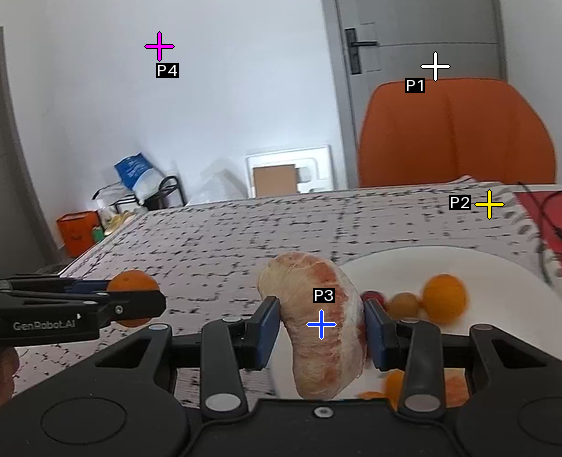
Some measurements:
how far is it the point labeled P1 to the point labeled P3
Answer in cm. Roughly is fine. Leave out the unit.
166
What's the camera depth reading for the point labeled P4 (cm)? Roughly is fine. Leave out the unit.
169
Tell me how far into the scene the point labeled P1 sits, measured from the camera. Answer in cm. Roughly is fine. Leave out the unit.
138
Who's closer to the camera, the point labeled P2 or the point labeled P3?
point labeled P3
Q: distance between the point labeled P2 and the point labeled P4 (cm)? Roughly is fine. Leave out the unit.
193
